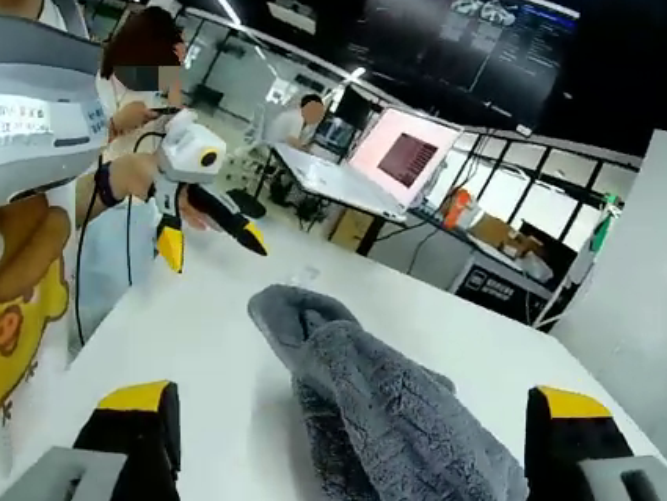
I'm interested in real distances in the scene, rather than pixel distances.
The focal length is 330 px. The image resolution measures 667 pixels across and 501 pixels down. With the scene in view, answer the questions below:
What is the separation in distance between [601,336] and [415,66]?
2.379 metres

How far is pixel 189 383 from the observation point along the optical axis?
256 mm

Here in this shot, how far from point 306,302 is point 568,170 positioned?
432.7 cm

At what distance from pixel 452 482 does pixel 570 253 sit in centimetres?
331.5

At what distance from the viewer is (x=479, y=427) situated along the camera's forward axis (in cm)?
19.9

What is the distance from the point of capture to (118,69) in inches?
29.68

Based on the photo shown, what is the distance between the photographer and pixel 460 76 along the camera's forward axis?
643mm

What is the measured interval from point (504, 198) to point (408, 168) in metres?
4.327

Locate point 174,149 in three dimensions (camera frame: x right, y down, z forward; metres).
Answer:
(-0.187, -0.114, 0.342)

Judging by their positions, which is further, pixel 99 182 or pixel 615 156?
pixel 615 156

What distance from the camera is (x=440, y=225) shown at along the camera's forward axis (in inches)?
84.36

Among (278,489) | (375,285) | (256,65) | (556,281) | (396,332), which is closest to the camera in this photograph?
(278,489)

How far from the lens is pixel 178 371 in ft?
0.857

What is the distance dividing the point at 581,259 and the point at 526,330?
5.388 feet

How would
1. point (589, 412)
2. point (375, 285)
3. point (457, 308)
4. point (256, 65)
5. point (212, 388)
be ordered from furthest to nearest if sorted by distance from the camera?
1. point (256, 65)
2. point (457, 308)
3. point (375, 285)
4. point (212, 388)
5. point (589, 412)

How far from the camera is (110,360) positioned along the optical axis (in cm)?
22.5

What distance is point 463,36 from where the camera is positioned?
0.624 meters

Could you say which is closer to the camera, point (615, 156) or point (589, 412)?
point (589, 412)

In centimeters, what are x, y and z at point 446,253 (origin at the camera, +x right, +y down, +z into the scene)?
(75.5, 2.7, 213.0)

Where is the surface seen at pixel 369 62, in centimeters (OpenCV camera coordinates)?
(9.3, -51.5, 79.7)

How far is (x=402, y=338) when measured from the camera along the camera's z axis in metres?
0.521

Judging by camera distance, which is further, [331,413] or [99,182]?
[99,182]

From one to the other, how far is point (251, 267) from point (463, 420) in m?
0.383
